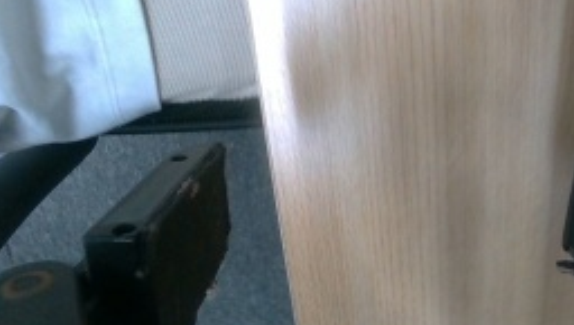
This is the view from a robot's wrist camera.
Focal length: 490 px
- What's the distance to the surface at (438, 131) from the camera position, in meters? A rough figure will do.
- 0.13 m
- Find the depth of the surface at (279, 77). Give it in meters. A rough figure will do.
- 0.13 m
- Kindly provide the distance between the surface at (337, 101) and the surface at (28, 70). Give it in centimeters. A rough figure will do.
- 14 cm
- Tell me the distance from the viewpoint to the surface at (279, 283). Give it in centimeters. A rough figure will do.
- 87 cm
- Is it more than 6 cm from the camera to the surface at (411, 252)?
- Yep
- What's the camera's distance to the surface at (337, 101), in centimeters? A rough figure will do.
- 13 cm
